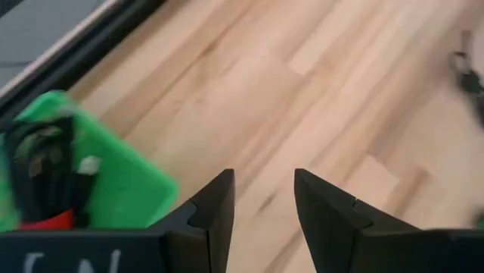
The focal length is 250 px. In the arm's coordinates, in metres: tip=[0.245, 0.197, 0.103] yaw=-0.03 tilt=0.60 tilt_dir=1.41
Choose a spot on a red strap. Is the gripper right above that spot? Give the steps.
Red strap: pixel (61, 222)
Spot straight below the gripper: (244, 191)
Error right in the image ≈ -0.125 m
Error up in the image ≈ -0.022 m
Image right, in the arm's axes = (cos(yaw), sin(yaw)) = (cos(-0.03), sin(-0.03)) = (1.000, -0.030)
Image up, in the arm's axes = (-sin(yaw), cos(yaw)) = (0.030, 1.000)
Move = error right * image right + error up * image up = -0.125 * (1.000, -0.030) + (-0.022) * (0.030, 1.000) = (-0.126, -0.018) m
New position = tip + move = (0.245, 0.197) + (-0.126, -0.018) = (0.119, 0.179) m
Length of the move = sqrt((-0.126)^2 + (-0.018)^2) = 0.127 m
Lined up (within 0.02 m)? 0.127 >= 0.02, so no
